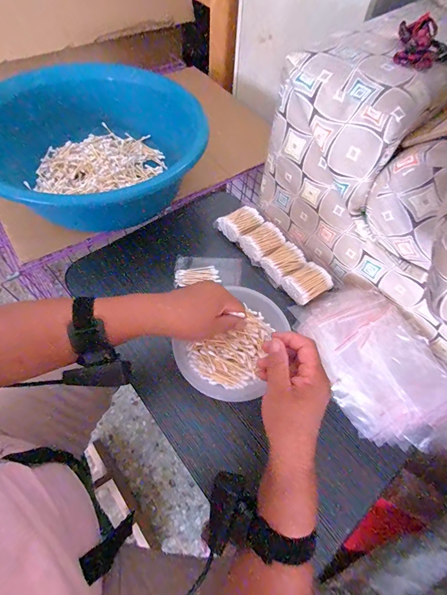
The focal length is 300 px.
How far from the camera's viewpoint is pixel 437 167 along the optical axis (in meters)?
0.333

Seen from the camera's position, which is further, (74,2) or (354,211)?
(74,2)

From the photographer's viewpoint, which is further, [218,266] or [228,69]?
[228,69]

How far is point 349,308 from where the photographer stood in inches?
18.63

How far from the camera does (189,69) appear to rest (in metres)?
0.960

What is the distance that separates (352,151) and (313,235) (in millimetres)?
171

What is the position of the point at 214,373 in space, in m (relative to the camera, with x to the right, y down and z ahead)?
(-0.013, 0.106, 0.417)

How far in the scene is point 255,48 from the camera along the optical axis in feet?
2.373

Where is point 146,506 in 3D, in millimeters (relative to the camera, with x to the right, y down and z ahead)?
(-205, 554, 790)

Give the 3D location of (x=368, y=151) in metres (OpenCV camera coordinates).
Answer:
(0.179, -0.181, 0.368)

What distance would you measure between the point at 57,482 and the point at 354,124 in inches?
22.28

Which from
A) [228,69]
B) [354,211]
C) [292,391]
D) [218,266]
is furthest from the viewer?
[228,69]

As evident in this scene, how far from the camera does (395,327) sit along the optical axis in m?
0.455

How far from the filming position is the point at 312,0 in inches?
23.54

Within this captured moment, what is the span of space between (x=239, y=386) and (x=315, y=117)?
369 millimetres

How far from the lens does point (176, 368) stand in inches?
16.66

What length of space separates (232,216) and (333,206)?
196 mm

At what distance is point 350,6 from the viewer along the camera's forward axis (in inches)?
21.87

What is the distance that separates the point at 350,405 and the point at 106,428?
0.722m

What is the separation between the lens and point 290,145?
459 mm

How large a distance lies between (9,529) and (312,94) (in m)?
0.537

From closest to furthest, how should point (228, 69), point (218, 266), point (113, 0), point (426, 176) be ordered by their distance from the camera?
1. point (426, 176)
2. point (218, 266)
3. point (113, 0)
4. point (228, 69)

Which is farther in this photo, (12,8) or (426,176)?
(12,8)
